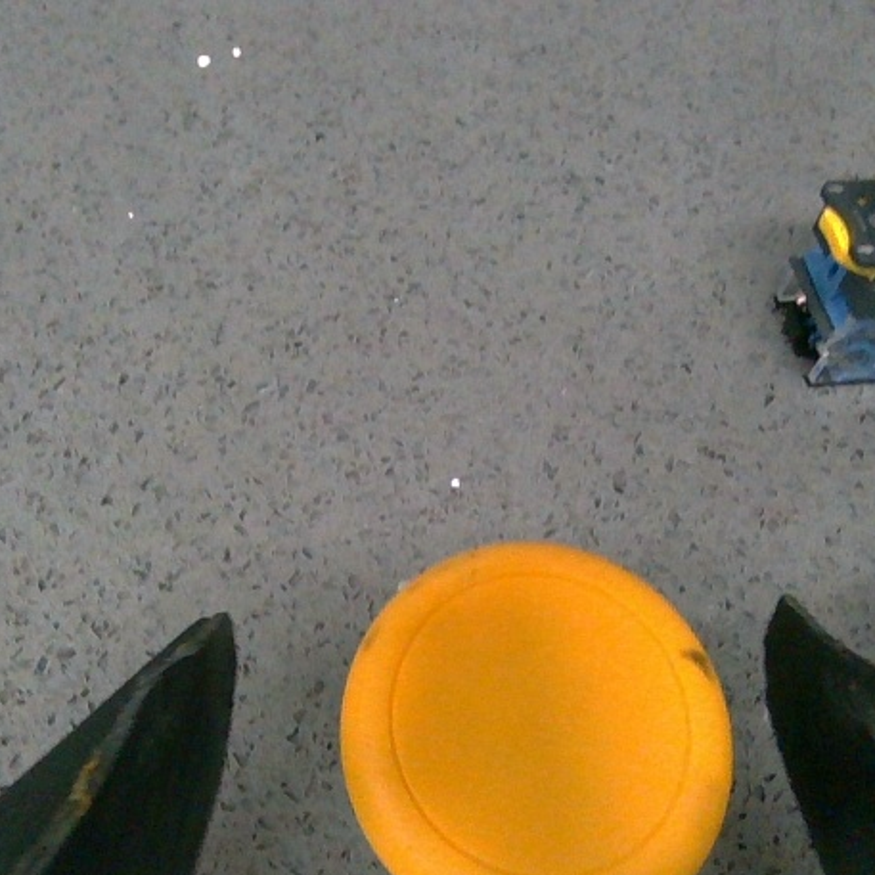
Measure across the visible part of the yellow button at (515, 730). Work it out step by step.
Physical size ≈ 3.9 cm
Edge pixels: (339, 730), (732, 730)
Apparent size = 732 − 339 = 393 px
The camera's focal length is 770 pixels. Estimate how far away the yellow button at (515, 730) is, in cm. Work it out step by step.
Distance = focal length × physical size ÷ apparent size = 770 × 3.9 ÷ 393 = 7.6 cm
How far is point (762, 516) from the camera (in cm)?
16.5
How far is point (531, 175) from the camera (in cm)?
22.4
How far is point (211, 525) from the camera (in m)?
0.166
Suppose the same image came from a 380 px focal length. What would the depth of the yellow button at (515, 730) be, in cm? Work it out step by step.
Distance = focal length × physical size ÷ apparent size = 380 × 3.9 ÷ 393 = 3.8 cm
